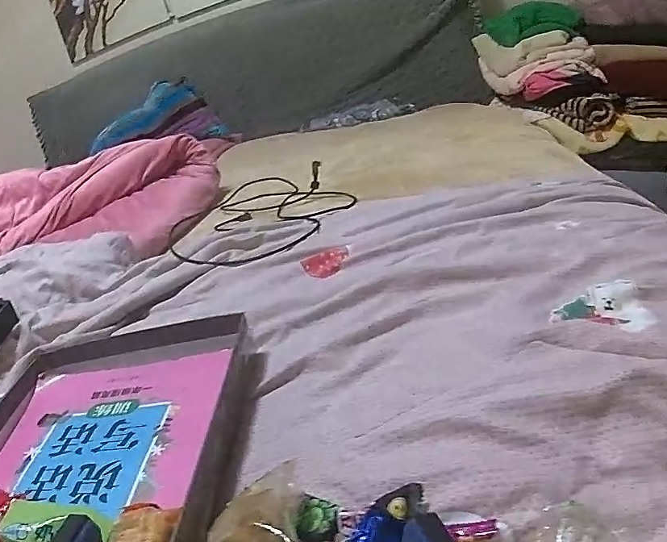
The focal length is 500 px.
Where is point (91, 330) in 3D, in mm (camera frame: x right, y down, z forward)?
(-257, 56, 482)

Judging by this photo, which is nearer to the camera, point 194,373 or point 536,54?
point 194,373

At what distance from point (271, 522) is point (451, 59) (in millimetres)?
2064

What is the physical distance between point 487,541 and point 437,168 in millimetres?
814

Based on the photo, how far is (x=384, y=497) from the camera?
0.22 metres

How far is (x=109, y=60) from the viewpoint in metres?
2.19

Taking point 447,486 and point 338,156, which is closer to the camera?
point 447,486

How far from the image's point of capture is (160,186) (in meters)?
0.98

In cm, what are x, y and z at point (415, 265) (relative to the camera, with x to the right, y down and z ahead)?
(7.9, -0.7, 47.3)

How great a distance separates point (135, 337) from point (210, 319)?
77 mm

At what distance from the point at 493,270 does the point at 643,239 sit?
0.19 metres

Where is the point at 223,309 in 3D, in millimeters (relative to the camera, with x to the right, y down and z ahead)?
(-112, 38, 499)

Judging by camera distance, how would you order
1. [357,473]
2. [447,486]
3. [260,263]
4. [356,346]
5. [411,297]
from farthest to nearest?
[260,263], [411,297], [356,346], [357,473], [447,486]

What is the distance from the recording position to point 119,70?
6.866 feet

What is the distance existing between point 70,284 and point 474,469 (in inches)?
22.23

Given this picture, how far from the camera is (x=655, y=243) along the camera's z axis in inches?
17.77

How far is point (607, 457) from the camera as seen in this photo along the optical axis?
0.23 meters

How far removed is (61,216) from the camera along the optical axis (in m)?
0.88

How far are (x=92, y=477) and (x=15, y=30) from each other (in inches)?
112.15

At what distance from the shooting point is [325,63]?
1.98m

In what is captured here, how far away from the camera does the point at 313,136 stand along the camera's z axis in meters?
1.70

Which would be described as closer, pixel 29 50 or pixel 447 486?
pixel 447 486

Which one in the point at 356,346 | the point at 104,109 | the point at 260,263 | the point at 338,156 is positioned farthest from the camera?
the point at 104,109
